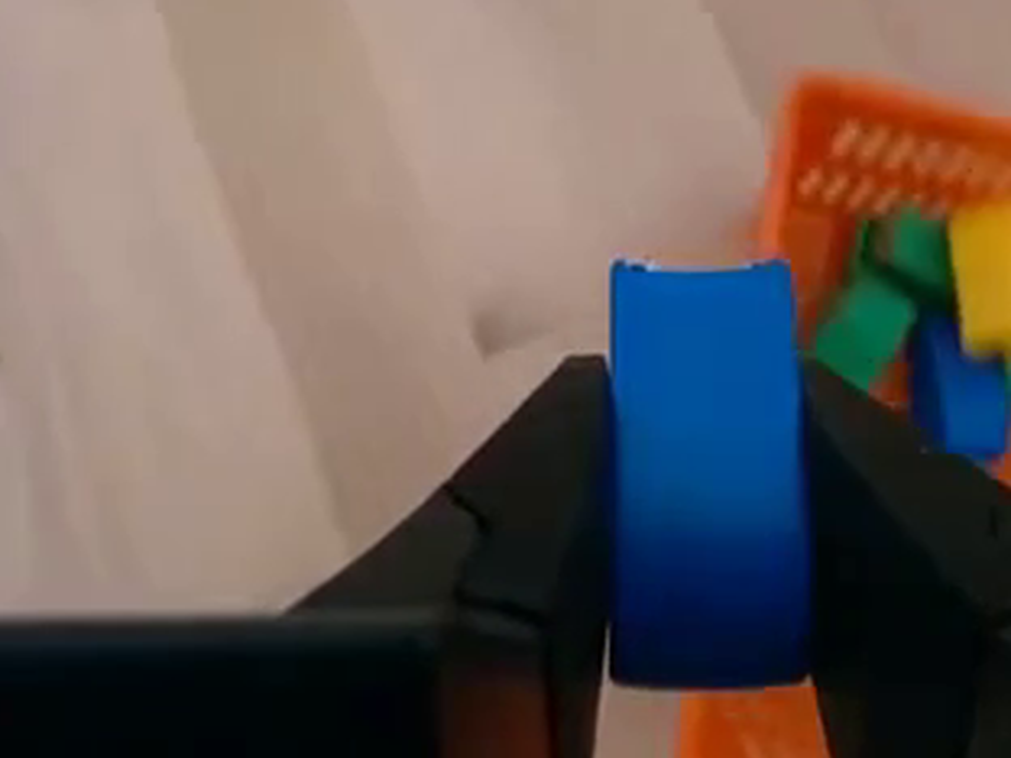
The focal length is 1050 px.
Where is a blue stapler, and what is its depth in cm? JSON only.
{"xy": [704, 461], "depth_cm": 8.9}
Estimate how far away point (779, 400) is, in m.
0.091
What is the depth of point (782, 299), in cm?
9.7
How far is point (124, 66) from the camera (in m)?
0.272
